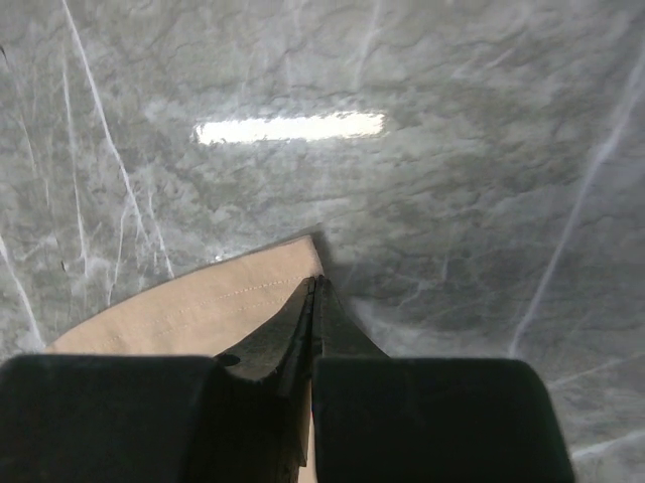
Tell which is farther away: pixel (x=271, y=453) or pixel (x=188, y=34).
pixel (x=188, y=34)
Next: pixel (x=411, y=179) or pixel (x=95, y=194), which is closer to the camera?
pixel (x=411, y=179)
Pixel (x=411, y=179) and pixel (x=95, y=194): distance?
~143 mm
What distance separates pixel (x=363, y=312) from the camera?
~156 mm
